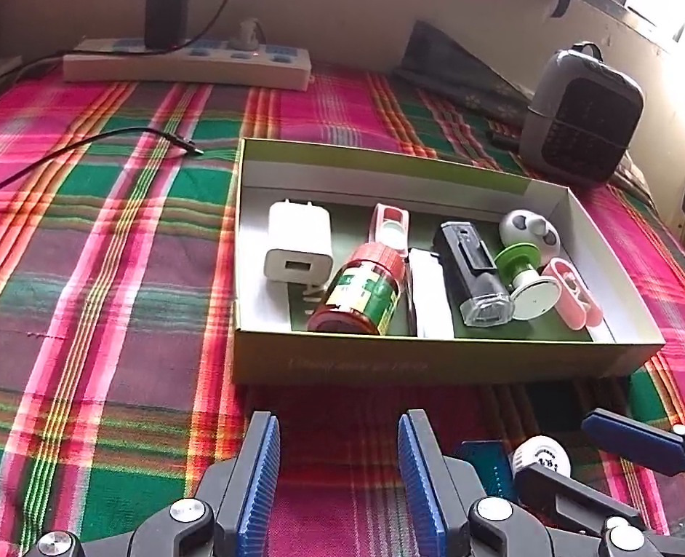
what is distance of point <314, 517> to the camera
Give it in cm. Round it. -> approximately 15 centimeters
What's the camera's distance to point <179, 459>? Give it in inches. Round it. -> approximately 6 inches
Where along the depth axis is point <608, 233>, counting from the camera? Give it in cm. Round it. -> approximately 37 centimeters
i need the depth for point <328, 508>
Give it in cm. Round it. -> approximately 15 centimeters
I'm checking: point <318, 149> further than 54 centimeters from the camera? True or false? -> false
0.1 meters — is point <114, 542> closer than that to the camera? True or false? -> true
